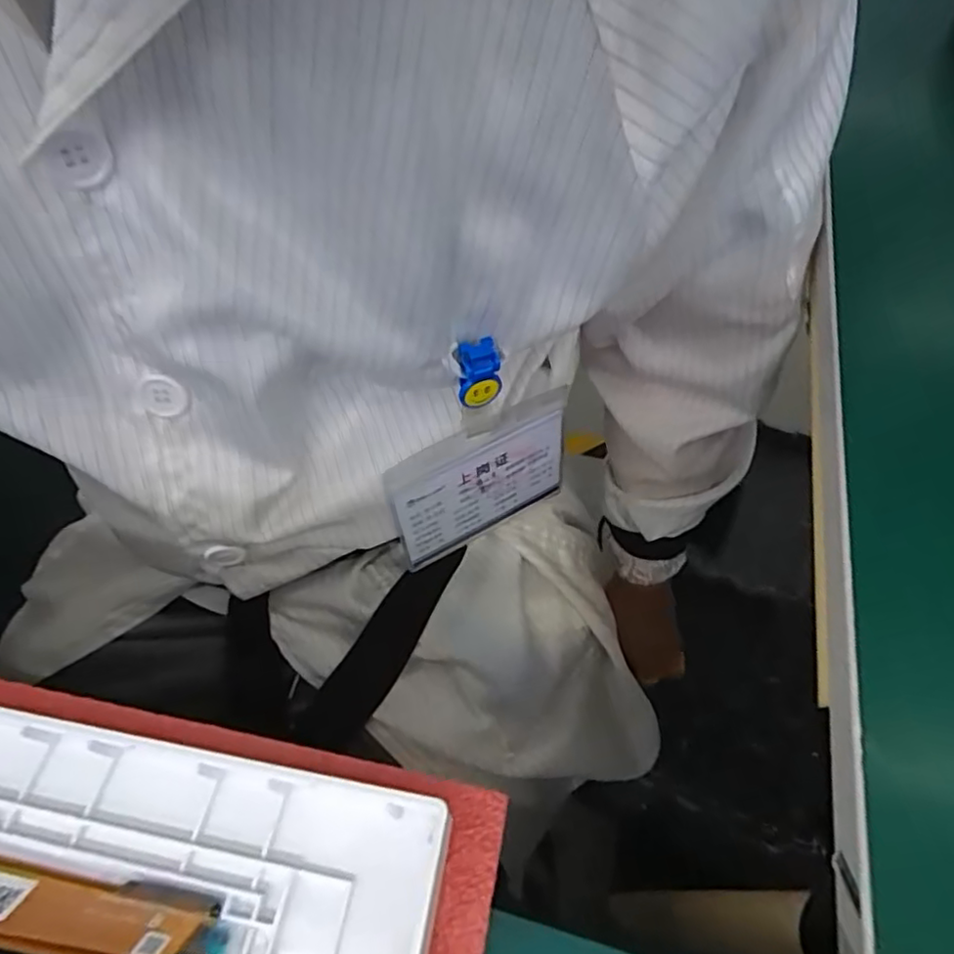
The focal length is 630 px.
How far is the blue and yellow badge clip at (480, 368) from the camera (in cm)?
25.8
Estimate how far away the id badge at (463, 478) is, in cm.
31.6
